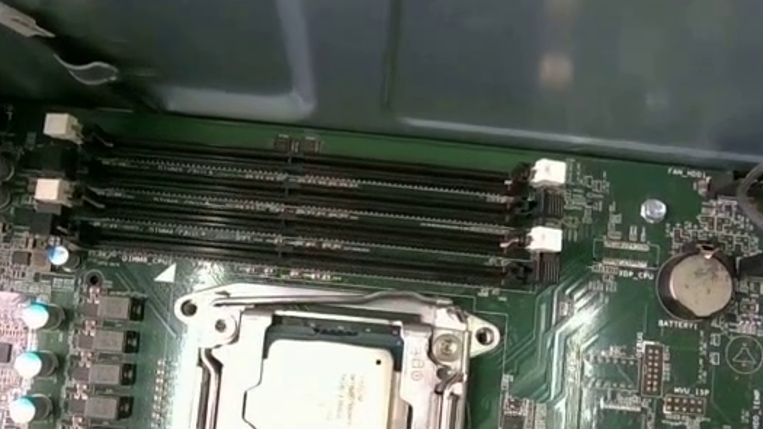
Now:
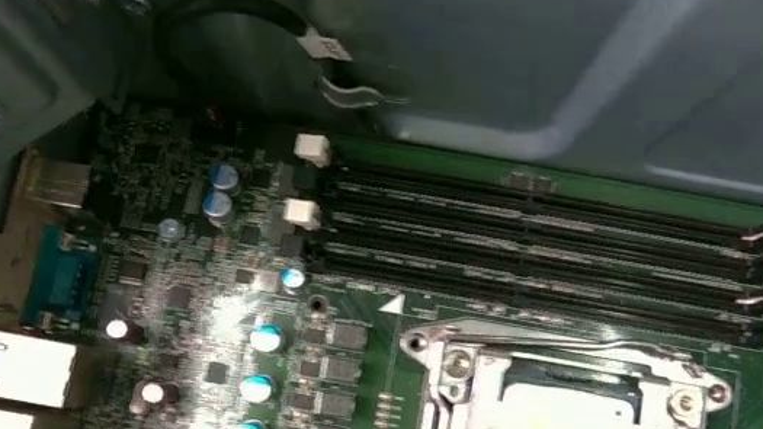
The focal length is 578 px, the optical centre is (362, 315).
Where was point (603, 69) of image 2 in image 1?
[288, 25]
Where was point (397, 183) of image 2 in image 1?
[163, 155]
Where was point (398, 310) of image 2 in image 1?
[172, 279]
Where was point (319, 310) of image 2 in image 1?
[95, 285]
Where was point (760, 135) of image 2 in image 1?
[471, 80]
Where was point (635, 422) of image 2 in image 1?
[397, 369]
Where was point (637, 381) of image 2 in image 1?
[399, 330]
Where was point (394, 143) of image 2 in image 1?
[163, 115]
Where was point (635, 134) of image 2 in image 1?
[363, 88]
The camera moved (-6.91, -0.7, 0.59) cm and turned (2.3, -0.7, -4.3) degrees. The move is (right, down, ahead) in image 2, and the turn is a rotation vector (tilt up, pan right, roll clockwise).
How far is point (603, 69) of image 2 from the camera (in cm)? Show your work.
In image 1: (288, 25)
Lens distortion: small
With the camera's turn undone = (288, 25) rotated by (-2.3, 0.7, 4.3) degrees = (317, 49)
Disparity in x = 317 - 603 = -286 px
Pixels from centre = 317 - 362 = -45 px
Depth = (focal length * move right - pixels from centre * move ahead) / disparity = (578 * (-6.91) - (-45) * 0.59) / (-286) = (-3993.98 - (-26.55)) / (-286) = -3967.43 / (-286) = 13.9 cm
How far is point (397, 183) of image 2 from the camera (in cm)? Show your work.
In image 1: (163, 155)
Lens distortion: small
With the camera's turn undone = (163, 155) rotated by (-2.3, 0.7, 4.3) degrees = (184, 166)
Disparity in x = 184 - 397 = -213 px
Pixels from centre = 184 - 362 = -178 px
Depth = (focal length * move right - pixels from centre * move ahead) / disparity = (578 * (-6.91) - (-178) * 0.59) / (-213) = (-3993.98 - (-105.02)) / (-213) = -3888.96 / (-213) = 18.3 cm
